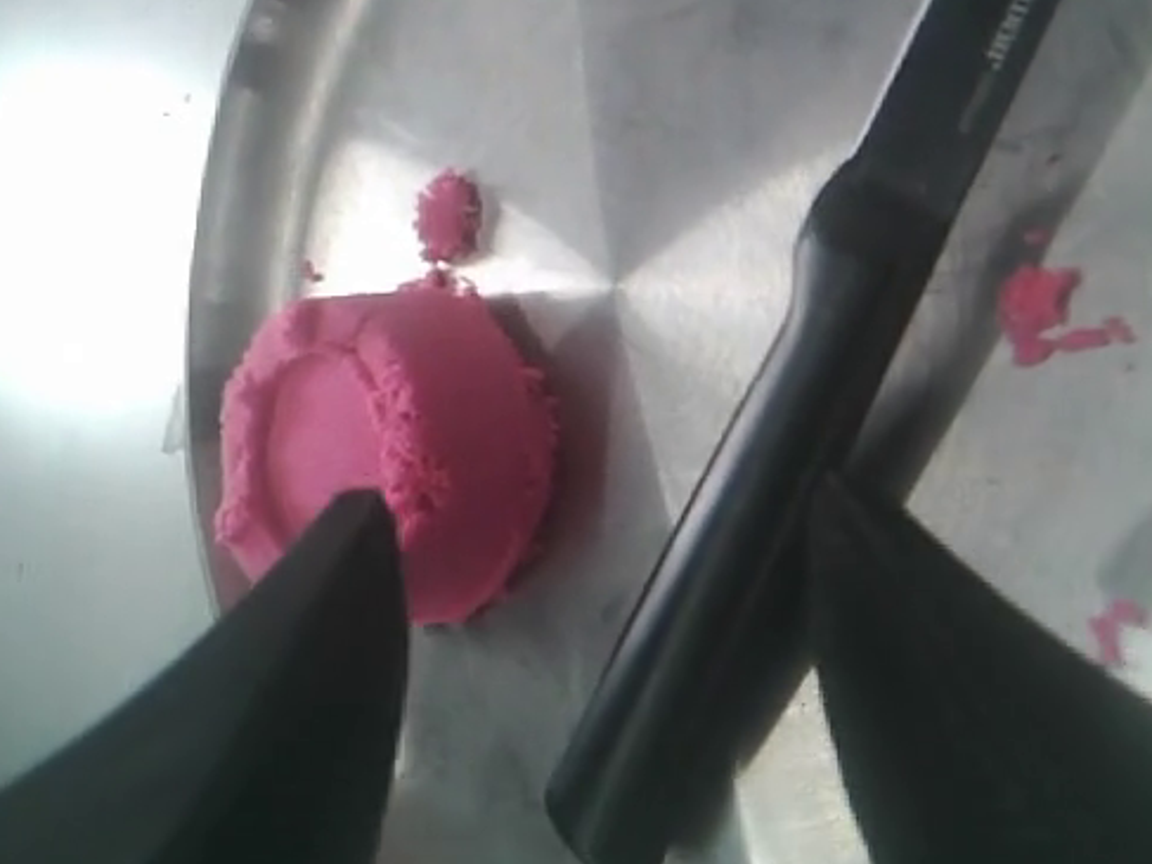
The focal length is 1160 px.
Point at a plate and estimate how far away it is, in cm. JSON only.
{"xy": [694, 57], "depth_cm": 22.0}
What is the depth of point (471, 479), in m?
0.22
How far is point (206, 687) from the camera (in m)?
0.09
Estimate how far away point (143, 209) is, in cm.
36.9
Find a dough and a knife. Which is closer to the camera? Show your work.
Dough: pixel (374, 446), depth ≈ 21.5 cm
Knife: pixel (859, 268), depth ≈ 16.9 cm
Compare the depths: 16.9 < 21.5
Closer to the camera: knife
